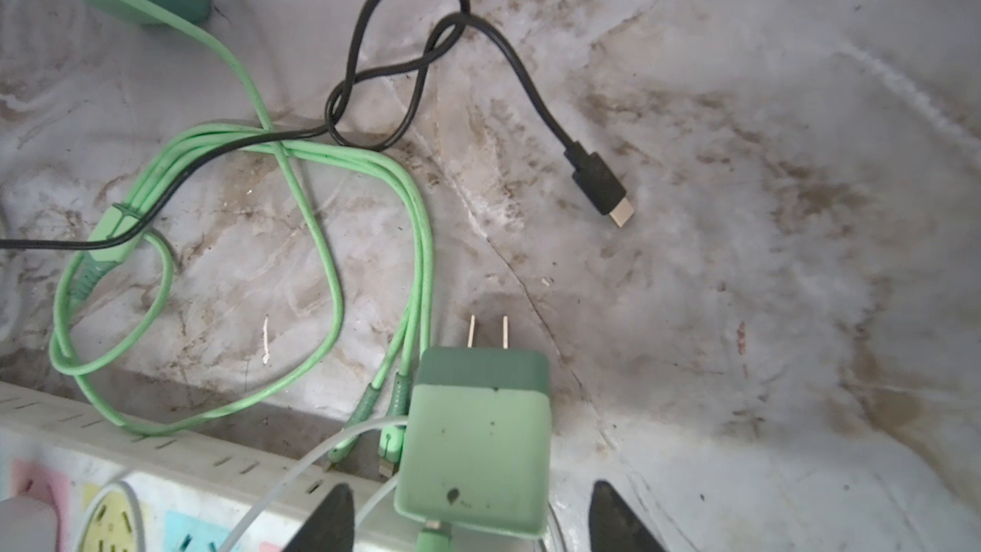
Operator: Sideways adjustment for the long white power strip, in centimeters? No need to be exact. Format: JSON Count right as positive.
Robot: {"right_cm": -17}
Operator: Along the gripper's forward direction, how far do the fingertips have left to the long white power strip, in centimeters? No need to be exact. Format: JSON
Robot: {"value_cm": 5}
